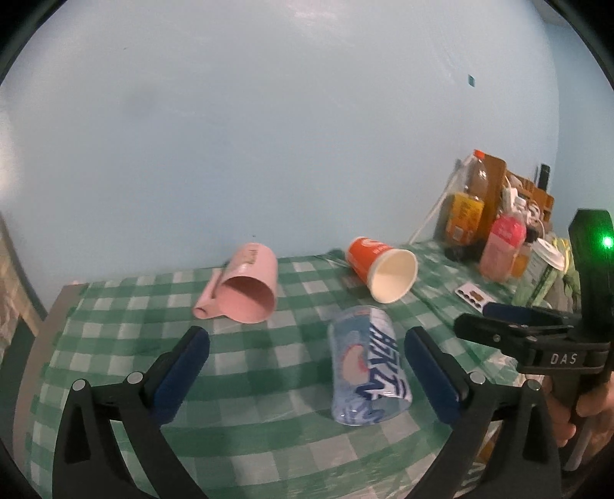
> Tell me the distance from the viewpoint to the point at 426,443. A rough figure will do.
154 millimeters
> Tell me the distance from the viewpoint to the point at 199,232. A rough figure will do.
361 millimeters
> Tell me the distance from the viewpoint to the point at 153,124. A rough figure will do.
250 millimeters
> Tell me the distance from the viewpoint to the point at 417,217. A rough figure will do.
524 millimeters
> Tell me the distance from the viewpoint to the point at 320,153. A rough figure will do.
370 millimeters
